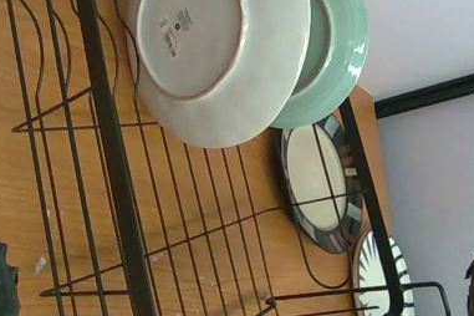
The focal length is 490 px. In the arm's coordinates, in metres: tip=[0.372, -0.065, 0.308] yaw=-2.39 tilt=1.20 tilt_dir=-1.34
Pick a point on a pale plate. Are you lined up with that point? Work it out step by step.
Pale plate: pixel (209, 23)
Spot straight below the gripper: left of the picture
Gap right in the picture ≈ 0.154 m
Gap up in the picture ≈ 0.232 m
Picture right, in the arm's axes = (cos(yaw), sin(yaw)) = (cos(-2.39), sin(-2.39)) = (-0.731, -0.683)
Picture up, in the arm's axes = (-sin(yaw), cos(yaw)) = (0.683, -0.731)
Move = gap right · picture right + gap up · picture up = 0.154 · (-0.731, -0.683) + 0.232 · (0.683, -0.731) = (0.046, -0.275) m
Goal = tip + move = (0.372, -0.065) + (0.046, -0.275) = (0.418, -0.340) m
Length of the move = √(0.046² + (-0.275)²) = 0.279 m
Lined up (within 0.02 m)? 0.279 ≥ 0.02, so no
